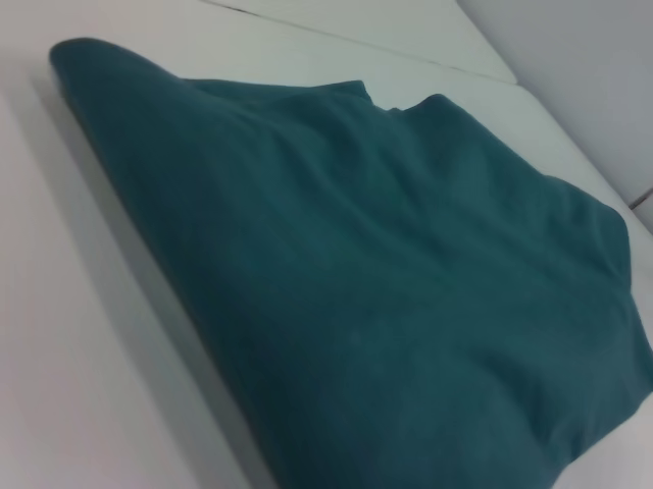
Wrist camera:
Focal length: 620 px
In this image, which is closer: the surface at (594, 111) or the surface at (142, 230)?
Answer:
That would be the surface at (142, 230).
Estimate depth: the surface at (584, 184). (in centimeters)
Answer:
I'd estimate 64.1 centimetres.
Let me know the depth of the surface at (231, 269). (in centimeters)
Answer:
It's about 21.0 centimetres away.
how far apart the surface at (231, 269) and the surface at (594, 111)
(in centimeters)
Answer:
Best guess: 63.8 centimetres.
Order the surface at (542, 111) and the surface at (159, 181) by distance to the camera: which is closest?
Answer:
Closer: the surface at (159, 181)
